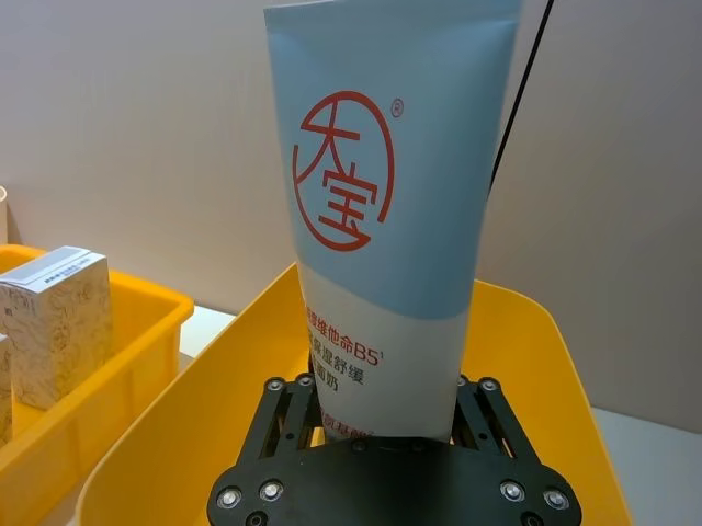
how far behind the surface at x=336, y=444, depth-wise, is the surface at x=212, y=105? Answer in centimetres. Reply in plain English.
The surface at x=212, y=105 is farther by 25.5 centimeters.
Quick one: depth of the surface at x=78, y=277? Answer in centimetres. Reply in plain English.
Somewhere near 28.5 centimeters.
Check if the surface at x=291, y=101 is closer to camera than the surface at x=188, y=492.
Yes
Pick the farther one: the surface at x=602, y=41 or the surface at x=32, y=66. Reply in plain English.
The surface at x=32, y=66, I'd say.
Estimate the true distance between the surface at x=291, y=101 and the surface at x=602, y=41. Answer in centimetres. Reply in plain English.
It's about 33.0 centimeters.
